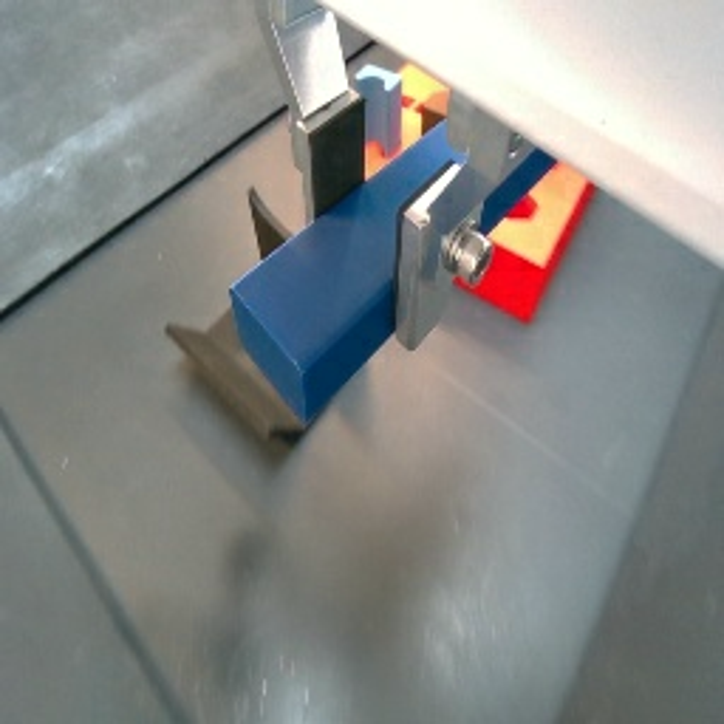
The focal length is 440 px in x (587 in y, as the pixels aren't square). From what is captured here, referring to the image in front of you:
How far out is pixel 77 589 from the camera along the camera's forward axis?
0.882 feet

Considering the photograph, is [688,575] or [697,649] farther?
[688,575]

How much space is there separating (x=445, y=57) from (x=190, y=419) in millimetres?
319

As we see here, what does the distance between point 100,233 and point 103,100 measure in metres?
0.111

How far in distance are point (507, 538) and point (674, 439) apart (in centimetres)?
13.1

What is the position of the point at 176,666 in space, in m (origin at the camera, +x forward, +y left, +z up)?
(0.259, 0.105, -0.135)

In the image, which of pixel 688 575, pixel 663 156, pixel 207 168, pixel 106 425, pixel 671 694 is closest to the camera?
pixel 663 156

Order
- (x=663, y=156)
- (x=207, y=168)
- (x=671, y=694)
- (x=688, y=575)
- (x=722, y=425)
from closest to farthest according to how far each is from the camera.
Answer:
1. (x=663, y=156)
2. (x=671, y=694)
3. (x=688, y=575)
4. (x=722, y=425)
5. (x=207, y=168)

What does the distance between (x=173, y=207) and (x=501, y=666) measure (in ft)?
1.475

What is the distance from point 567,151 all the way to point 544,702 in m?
0.253

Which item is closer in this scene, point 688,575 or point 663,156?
point 663,156

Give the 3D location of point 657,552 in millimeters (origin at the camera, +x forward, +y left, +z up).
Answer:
(254, -176, -83)

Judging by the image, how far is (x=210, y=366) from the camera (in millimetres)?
325

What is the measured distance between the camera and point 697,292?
0.380 m

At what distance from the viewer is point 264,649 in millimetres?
261

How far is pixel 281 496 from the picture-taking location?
309 mm

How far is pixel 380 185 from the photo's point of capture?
0.477ft

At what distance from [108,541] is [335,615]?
16.1 cm

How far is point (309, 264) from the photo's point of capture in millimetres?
127

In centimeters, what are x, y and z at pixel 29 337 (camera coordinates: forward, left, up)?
(40.0, 29.6, 1.6)

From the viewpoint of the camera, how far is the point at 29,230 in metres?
0.423

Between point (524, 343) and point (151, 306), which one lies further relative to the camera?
point (151, 306)

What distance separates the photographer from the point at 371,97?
40.6 cm
